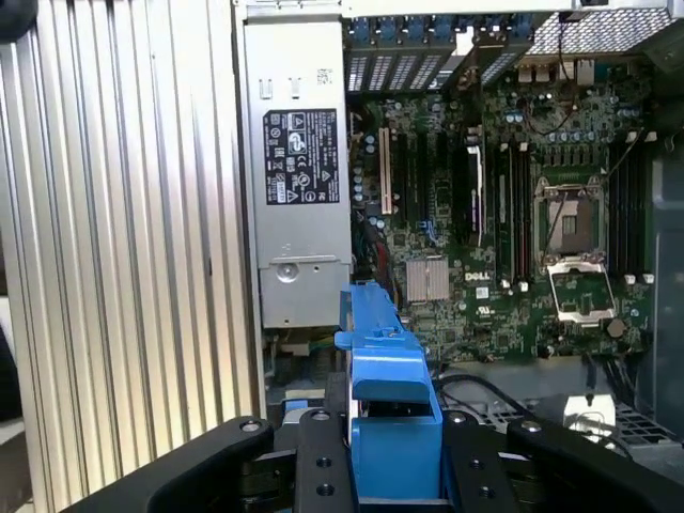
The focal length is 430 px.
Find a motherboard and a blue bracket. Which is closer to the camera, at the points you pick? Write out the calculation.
Motherboard: pixel (502, 207), depth ≈ 44.4 cm
Blue bracket: pixel (395, 449), depth ≈ 10.3 cm
Compare the depths: 10.3 < 44.4
Closer to the camera: blue bracket
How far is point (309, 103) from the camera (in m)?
0.292
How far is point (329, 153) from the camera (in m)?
0.296
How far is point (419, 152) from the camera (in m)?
0.441
